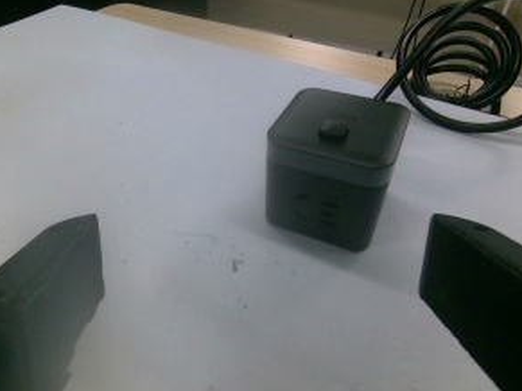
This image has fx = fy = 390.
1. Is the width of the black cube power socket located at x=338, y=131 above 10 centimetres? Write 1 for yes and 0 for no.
0
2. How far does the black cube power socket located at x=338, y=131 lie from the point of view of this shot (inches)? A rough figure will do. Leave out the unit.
7
